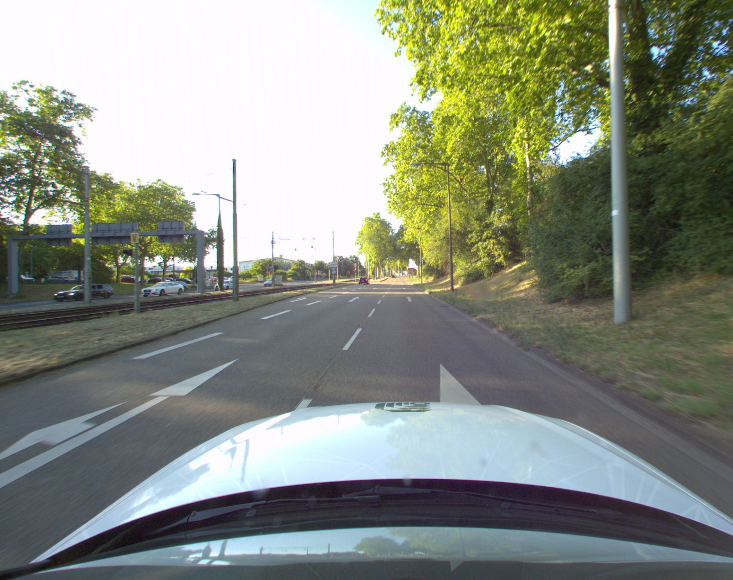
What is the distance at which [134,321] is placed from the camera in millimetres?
12542

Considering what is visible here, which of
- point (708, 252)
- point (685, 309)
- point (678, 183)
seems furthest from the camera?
point (678, 183)

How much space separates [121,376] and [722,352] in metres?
9.29

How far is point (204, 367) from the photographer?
642 centimetres

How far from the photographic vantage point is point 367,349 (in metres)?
7.33

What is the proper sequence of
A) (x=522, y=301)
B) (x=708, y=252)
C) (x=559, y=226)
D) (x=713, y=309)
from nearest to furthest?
(x=713, y=309) → (x=708, y=252) → (x=559, y=226) → (x=522, y=301)

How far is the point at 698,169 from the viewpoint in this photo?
7635mm

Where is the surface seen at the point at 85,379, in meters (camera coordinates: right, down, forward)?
(-4.42, 1.39, 5.88)

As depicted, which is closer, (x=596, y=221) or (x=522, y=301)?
(x=596, y=221)

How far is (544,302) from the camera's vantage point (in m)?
11.9

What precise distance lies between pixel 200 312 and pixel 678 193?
56.4 ft

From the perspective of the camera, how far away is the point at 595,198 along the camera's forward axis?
1003 centimetres

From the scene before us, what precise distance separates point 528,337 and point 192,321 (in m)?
10.4

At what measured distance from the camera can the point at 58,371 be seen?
6.24 meters

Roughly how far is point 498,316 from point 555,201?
4834 mm

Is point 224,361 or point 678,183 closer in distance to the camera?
point 224,361

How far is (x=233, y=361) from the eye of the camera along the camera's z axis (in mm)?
6773

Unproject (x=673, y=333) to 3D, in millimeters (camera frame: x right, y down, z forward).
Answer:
(5712, 809, 5767)

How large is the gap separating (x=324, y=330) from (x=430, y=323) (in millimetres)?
3355

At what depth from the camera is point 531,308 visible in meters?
11.2

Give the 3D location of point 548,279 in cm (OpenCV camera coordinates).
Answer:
(698, -39, 1217)

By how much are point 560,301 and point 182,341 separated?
11.4 metres

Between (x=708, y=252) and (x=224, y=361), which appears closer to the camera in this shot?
(x=224, y=361)
